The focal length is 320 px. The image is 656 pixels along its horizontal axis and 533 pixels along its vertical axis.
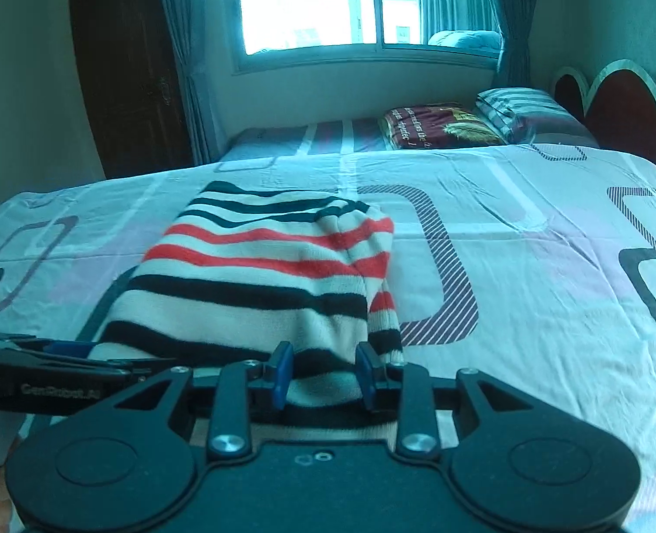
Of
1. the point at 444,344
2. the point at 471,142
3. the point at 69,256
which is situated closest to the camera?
the point at 444,344

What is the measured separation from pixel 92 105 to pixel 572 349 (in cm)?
272.9

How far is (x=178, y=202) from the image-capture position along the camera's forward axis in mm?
440

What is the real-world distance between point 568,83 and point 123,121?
289.6 centimetres

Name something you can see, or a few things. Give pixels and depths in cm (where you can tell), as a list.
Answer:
- striped pillow (525, 108): 114.3 cm
- headboard (615, 104)
- window (328, 12)
- dark red folded blanket (437, 125): 123.3 cm

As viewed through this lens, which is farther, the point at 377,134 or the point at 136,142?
the point at 136,142

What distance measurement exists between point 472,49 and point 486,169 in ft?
5.836

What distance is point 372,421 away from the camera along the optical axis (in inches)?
6.25

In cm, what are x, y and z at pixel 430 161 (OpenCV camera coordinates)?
(16.1, -16.6, 47.4)

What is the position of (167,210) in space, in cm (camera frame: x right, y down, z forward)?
(-23.1, -8.2, 42.4)

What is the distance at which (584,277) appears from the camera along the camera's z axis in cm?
24.6

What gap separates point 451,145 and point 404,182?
911 mm

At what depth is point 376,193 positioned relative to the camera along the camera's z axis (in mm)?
400

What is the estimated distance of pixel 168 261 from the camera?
22.7 cm

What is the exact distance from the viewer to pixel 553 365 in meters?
0.184

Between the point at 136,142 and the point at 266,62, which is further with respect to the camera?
the point at 136,142

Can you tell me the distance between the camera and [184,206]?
429 mm

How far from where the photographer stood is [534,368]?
7.33 inches
